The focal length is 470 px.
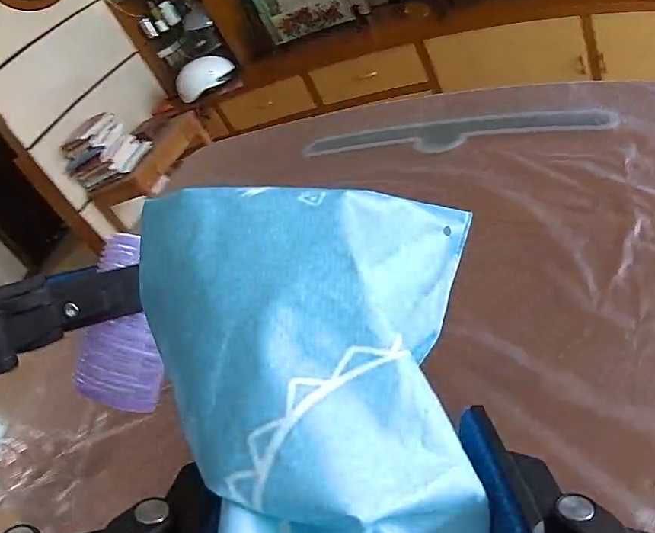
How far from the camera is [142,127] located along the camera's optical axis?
6.617ft

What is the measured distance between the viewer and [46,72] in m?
1.69

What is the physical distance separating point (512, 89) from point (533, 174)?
13.0 centimetres

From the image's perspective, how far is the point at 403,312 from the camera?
97 mm

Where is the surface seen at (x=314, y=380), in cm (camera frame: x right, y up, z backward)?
(-0.3, -2.1, -8.4)

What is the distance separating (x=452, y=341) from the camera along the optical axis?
223 mm

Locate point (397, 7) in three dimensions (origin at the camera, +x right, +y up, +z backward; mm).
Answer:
(276, 1122, -1780)

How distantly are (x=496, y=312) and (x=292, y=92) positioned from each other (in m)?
1.72

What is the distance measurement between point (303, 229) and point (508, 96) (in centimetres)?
33.6

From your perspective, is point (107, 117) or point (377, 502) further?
point (107, 117)

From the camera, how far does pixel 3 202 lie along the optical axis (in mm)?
2489

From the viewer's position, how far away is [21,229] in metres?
2.66

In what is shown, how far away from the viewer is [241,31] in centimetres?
196.7

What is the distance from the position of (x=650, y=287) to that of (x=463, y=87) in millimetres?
1546

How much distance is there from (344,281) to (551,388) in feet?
0.46

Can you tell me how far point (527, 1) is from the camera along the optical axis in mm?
1347

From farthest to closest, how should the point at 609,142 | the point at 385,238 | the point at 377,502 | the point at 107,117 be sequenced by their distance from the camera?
1. the point at 107,117
2. the point at 609,142
3. the point at 385,238
4. the point at 377,502

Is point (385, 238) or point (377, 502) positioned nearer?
point (377, 502)

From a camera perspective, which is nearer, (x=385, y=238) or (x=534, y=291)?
(x=385, y=238)

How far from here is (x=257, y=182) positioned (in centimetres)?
43.4

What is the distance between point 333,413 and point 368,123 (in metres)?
0.38

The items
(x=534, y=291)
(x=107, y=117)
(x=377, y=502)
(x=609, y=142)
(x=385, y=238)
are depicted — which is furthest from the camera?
(x=107, y=117)

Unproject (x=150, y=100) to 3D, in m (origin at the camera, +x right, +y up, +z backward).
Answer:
(-0.919, 0.865, -2.194)
